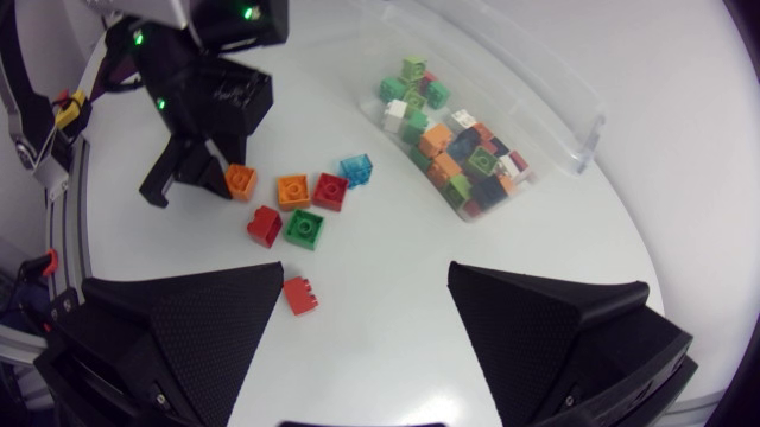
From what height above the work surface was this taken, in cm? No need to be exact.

27 centimeters.

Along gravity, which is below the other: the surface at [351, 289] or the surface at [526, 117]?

The surface at [351, 289].

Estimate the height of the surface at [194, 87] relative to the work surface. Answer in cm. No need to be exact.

16 centimeters.

